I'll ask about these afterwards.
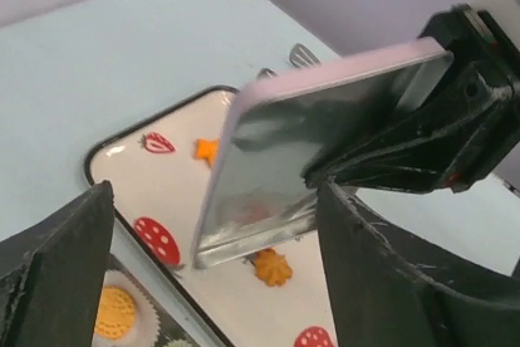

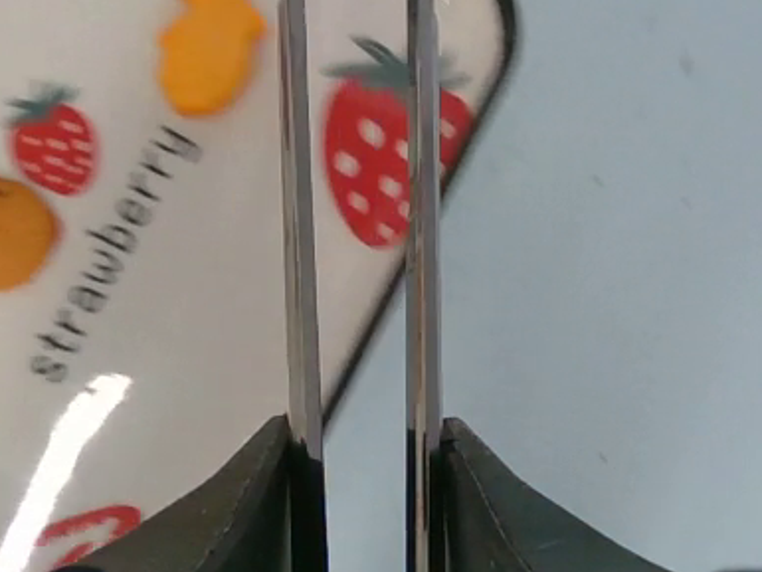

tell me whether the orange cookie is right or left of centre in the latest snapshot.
Left.

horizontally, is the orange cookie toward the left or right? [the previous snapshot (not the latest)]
Left.

